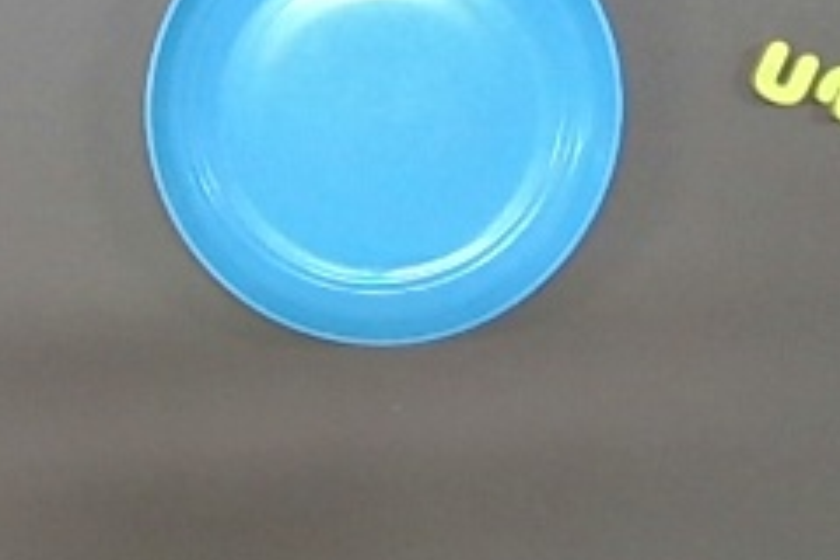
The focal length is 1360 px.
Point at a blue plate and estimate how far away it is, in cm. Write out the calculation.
Location: (386, 71)
Edge pixels: (148, 108), (621, 108)
Span in the image = 621 − 148 = 473 px
Physical span ≈ 19.5 cm
Depth = focal length × physical span ÷ span in the image = 1360 × 19.5 ÷ 473 = 56.1 cm
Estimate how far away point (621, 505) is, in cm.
60.8
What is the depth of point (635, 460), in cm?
60.5
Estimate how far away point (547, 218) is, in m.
0.574
